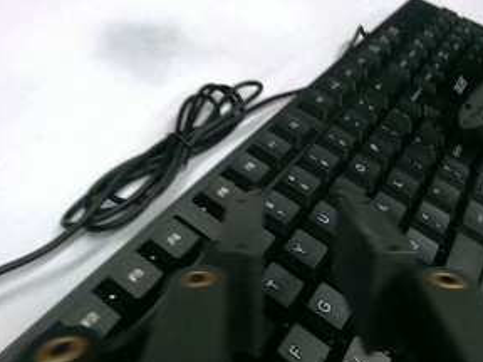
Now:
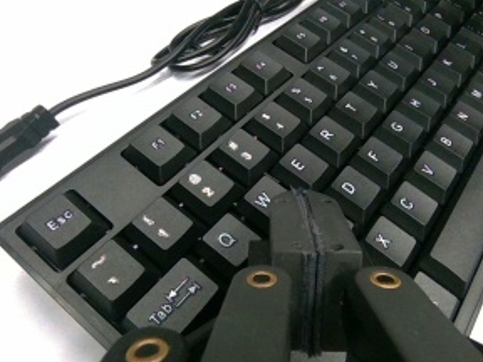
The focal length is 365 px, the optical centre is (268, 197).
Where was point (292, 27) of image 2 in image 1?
[216, 182]
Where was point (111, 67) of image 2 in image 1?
[17, 231]
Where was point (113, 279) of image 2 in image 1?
out of view
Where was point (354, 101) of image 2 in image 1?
[280, 276]
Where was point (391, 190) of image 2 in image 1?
out of view
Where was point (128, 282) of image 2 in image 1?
out of view
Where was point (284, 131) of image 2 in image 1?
hidden
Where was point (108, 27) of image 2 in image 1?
[20, 177]
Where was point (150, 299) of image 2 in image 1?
out of view
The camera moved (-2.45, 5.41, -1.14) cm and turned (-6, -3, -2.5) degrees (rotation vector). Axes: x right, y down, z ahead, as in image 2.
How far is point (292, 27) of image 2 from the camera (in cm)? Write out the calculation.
In image 1: (216, 182)
Lens distortion: small
Without the rotation = (216, 182) rotated by (6, 3, 2.5) degrees = (236, 142)
Parallax in y = 142 - 27 = 115 px
Pixels from centre = 142 - 197 = -55 px
Depth = (focal length * move down - pixels from centre * move ahead) / parallax = (365 * 5.41 - (-55) * (-1.14)) / 115 = (1974.65 - 62.7) / 115 = 1911.95 / 115 = 16.6 cm
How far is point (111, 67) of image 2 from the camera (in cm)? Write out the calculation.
In image 1: (17, 231)
Lens distortion: small
Without the rotation = (17, 231) rotated by (6, 3, 2.5) degrees = (44, 182)
Parallax in y = 182 - 67 = 115 px
Pixels from centre = 182 - 197 = -15 px
Depth = (focal length * move down - pixels from centre * move ahead) / parallax = (365 * 5.41 - (-15) * (-1.14)) / 115 = (1974.65 - 17.1) / 115 = 1957.55 / 115 = 17.0 cm
